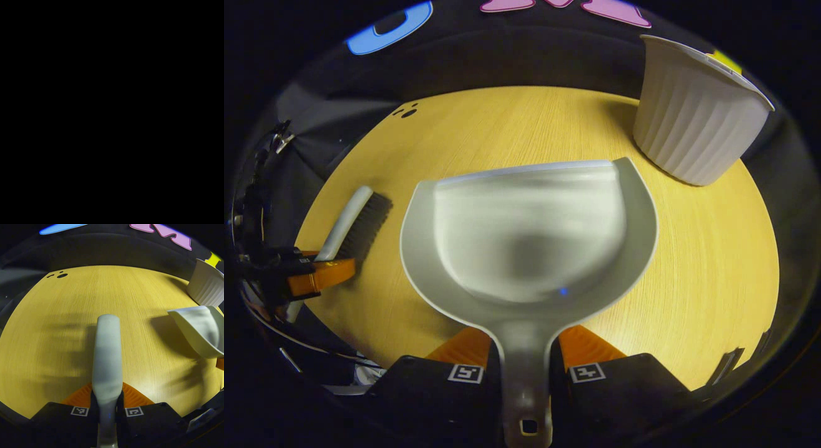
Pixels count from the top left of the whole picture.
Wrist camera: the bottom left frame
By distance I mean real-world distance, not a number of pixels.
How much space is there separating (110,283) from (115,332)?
274 millimetres

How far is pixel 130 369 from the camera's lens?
6.64 inches

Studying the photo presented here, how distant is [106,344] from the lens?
12.1 centimetres

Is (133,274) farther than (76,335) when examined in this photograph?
Yes

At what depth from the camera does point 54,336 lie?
7.69 inches

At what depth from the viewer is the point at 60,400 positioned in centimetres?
12.6

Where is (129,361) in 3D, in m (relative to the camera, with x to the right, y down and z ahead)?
(0.032, 0.054, 0.176)

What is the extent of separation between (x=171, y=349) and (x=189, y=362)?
6.5 centimetres

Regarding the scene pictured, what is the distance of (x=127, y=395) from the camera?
96mm

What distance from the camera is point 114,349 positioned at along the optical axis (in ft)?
0.391

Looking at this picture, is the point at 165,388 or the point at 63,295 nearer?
the point at 165,388

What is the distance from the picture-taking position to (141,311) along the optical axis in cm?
24.3

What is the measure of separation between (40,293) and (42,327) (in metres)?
0.217

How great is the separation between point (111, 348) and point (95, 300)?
0.196 metres

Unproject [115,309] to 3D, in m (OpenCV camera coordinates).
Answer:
(0.009, -0.076, 0.242)

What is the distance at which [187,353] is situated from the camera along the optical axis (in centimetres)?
18.6

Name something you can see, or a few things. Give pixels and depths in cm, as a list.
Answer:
- broom (107,354): 11.4 cm

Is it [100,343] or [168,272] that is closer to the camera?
[100,343]
